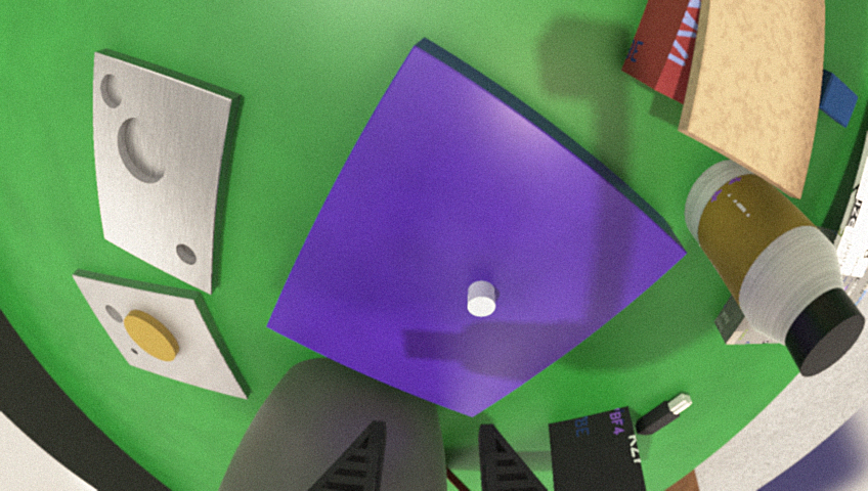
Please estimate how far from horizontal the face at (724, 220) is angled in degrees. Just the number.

90

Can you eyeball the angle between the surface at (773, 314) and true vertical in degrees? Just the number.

28

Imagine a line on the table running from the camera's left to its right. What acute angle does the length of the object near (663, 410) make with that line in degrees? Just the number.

65

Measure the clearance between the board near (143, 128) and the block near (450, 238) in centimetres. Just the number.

4.3

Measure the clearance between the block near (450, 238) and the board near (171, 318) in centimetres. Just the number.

6.7

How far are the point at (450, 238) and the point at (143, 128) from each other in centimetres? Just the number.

16.1

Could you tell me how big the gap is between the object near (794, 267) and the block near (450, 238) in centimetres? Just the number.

1.1

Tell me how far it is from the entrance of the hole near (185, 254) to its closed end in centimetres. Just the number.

0.6

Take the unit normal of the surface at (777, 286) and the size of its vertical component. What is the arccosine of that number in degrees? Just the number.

62

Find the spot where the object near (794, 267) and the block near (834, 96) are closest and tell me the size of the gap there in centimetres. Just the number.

4.8

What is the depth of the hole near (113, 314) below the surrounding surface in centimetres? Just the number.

0.5

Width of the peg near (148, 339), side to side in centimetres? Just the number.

5.1

